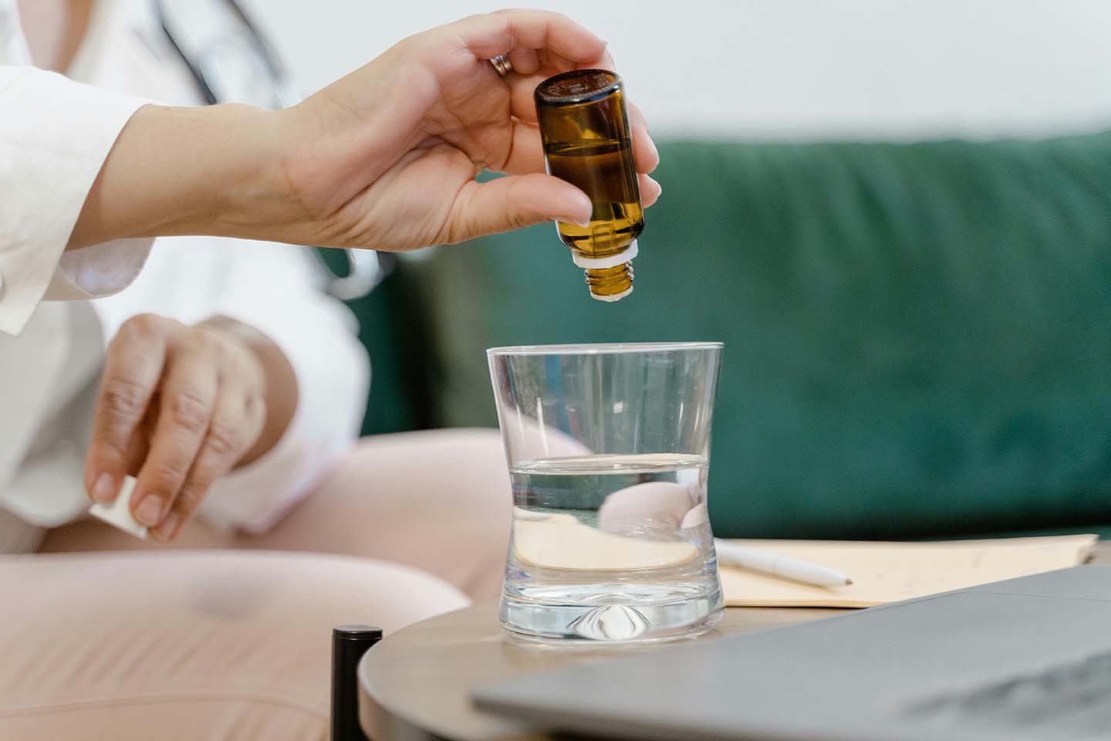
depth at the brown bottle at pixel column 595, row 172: 56.4 cm
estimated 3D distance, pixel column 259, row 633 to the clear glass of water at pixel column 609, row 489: 21.3 cm
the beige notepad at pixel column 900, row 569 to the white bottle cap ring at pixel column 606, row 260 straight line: 15.3 cm
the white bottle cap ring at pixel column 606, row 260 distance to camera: 57.3 cm
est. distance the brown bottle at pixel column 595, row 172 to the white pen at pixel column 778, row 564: 14.9 cm
